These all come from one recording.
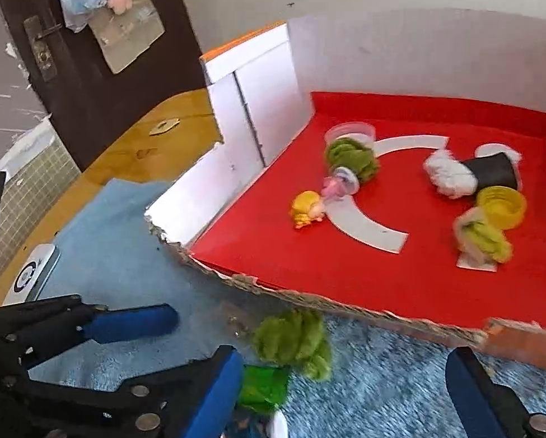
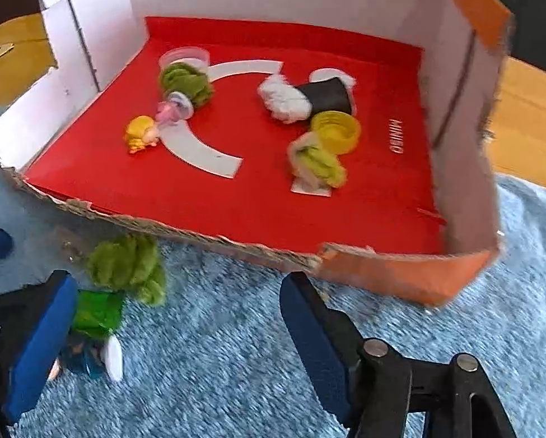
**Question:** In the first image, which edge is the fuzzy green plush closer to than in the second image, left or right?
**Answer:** Right

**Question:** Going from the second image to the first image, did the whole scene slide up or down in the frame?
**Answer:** Down

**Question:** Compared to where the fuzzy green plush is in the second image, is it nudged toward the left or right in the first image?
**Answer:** Right

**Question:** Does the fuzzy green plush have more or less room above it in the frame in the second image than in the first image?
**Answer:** Less

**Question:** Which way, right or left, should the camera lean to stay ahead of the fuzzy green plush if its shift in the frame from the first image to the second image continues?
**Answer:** Left

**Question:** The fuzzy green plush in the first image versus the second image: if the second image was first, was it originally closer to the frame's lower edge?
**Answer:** No

